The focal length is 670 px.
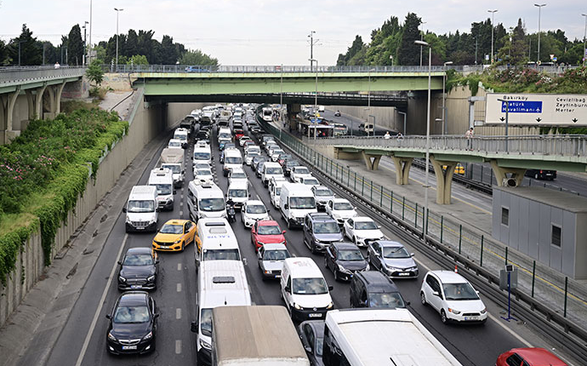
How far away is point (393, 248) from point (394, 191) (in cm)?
2401

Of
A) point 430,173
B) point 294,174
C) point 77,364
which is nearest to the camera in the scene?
point 77,364

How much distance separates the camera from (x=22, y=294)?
2443 centimetres

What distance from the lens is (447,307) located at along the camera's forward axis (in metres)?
23.1

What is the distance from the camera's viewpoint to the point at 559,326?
72.2 ft

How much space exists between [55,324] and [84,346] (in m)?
2.66

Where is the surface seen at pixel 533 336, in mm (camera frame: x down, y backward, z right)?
(5142, -22539, 8047)

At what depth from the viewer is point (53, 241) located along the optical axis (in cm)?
2928

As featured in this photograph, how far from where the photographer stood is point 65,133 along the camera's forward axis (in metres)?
47.3

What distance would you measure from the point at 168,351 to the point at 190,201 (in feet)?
66.3

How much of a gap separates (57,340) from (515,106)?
37934 mm

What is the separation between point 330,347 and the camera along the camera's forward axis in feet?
49.3

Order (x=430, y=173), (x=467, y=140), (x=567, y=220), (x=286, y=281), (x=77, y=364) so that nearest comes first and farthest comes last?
(x=77, y=364)
(x=286, y=281)
(x=567, y=220)
(x=467, y=140)
(x=430, y=173)

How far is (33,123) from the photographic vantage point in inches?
2025

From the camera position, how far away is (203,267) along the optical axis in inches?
905

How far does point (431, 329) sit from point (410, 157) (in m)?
34.1

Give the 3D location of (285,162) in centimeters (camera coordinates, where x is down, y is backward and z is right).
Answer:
(-184, -6191, -74)

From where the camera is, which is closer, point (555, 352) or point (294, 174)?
point (555, 352)

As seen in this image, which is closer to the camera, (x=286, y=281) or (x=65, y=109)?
(x=286, y=281)

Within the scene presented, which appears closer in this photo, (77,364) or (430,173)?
(77,364)

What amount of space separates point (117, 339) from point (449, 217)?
28.7 m

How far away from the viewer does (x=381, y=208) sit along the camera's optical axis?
137ft

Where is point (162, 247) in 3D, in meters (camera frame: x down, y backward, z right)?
(3.11, -32.56, -6.37)
